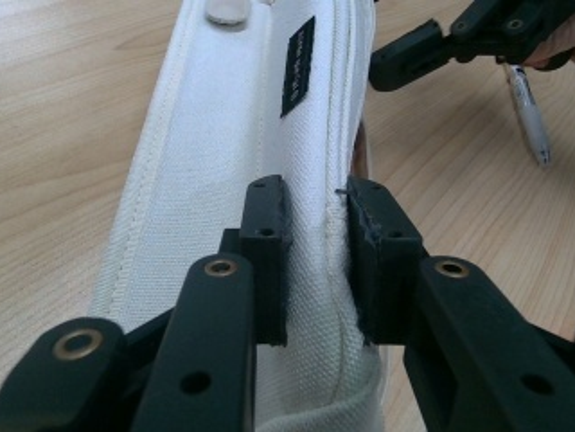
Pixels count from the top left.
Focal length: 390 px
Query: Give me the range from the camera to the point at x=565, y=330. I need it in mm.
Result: 208 millimeters.
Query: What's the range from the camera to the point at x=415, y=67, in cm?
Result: 19.3 centimeters.
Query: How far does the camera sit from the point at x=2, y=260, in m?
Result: 0.151 meters.
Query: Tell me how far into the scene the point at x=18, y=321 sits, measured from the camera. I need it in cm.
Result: 14.3 centimeters.
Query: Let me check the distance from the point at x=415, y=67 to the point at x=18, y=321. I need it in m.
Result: 0.204 meters.
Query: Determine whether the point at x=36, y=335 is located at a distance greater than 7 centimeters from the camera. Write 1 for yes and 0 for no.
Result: 1
